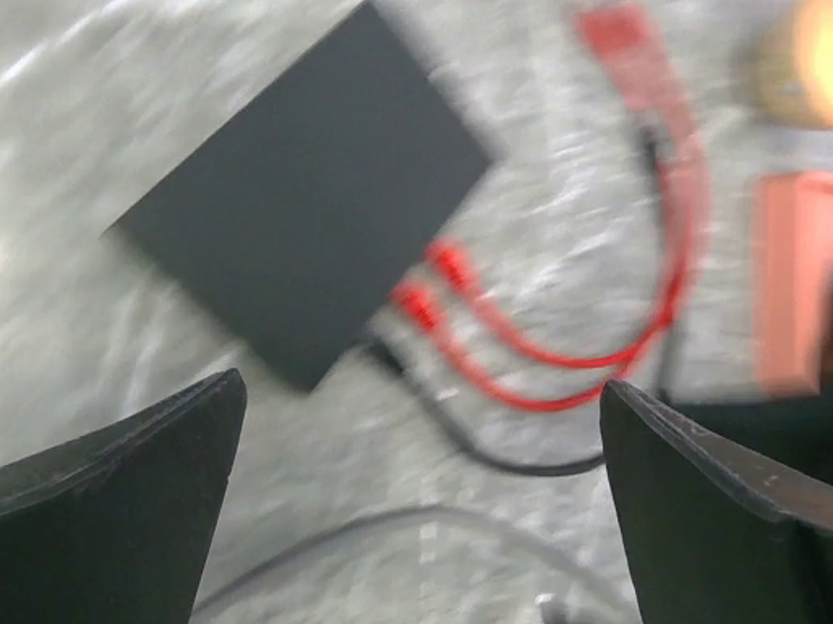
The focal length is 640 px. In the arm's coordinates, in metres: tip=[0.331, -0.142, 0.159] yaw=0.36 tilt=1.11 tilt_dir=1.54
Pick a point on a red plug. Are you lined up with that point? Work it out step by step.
Red plug: pixel (412, 297)
Spot straight below the gripper: (219, 379)
Error right in the picture ≈ 0.083 m
Error up in the picture ≈ 0.040 m
Picture right, in the arm's axes = (cos(yaw), sin(yaw)) = (cos(0.36), sin(0.36)) = (0.936, 0.352)
Picture up, in the arm's axes = (-sin(yaw), cos(yaw)) = (-0.352, 0.936)
Move = error right × picture right + error up × picture up = 0.083 × (0.936, 0.352) + 0.040 × (-0.352, 0.936) = (0.064, 0.067) m
Target = tip + move = (0.331, -0.142) + (0.064, 0.067) = (0.395, -0.075) m
Distance to move = √(0.064² + 0.067²) = 0.093 m
Lined up (within 0.02 m)? 0.093 ≥ 0.02, so no
